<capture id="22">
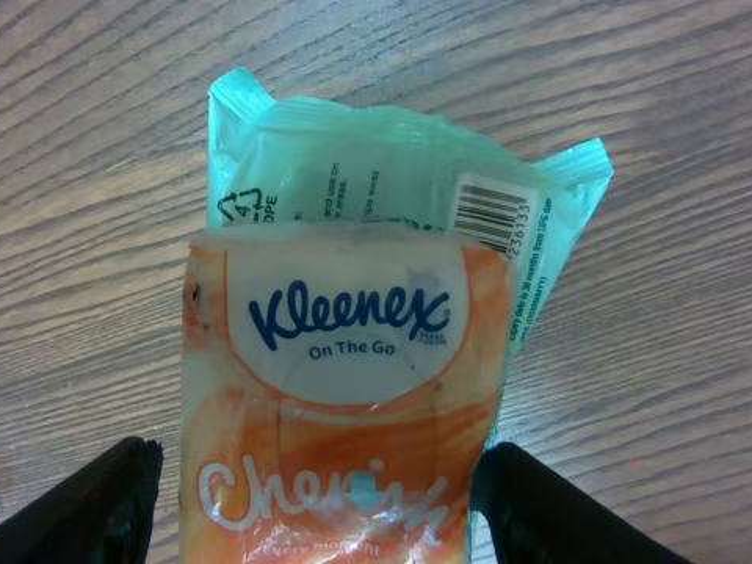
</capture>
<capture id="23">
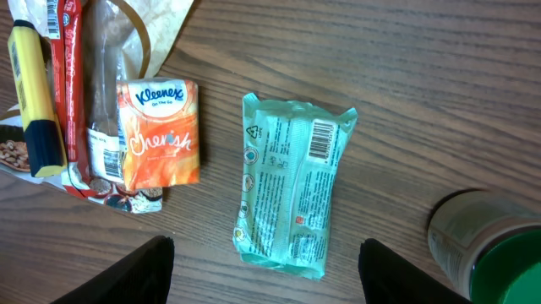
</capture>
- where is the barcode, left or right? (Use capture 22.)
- right
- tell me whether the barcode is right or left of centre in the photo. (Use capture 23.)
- left
